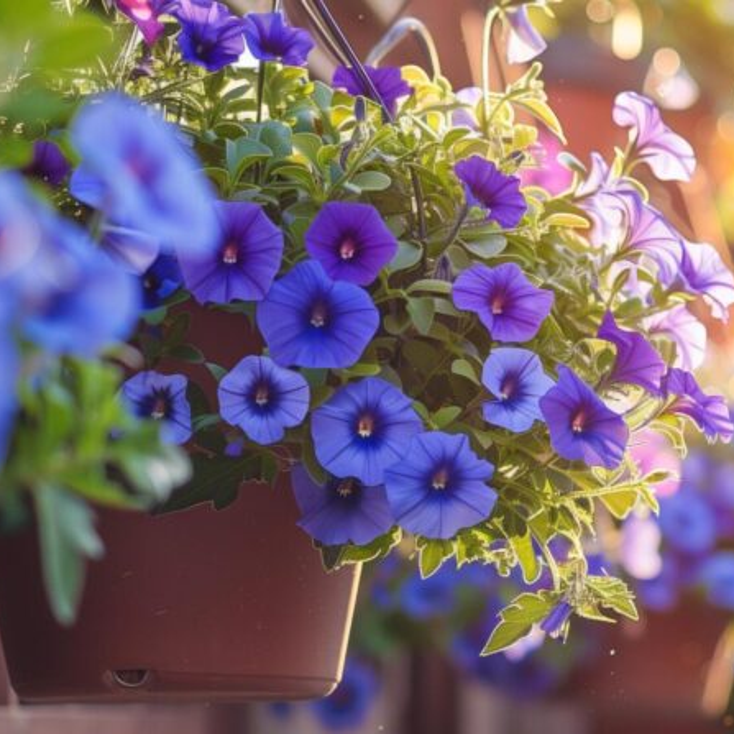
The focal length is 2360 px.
Operator: More than 0.9m between the camera and the green leaf near 64,547? Answer in JSON.
Robot: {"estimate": false}
Operator: From where this photo was taken, how far away is the brown plastic planter near 179,610, in m? Answer in JSON.
Robot: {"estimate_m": 1.093}
Operator: Tell me the distance from the viewpoint to the point at 432,463. Measure in m. Answer in JSON.
Robot: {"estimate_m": 1.018}
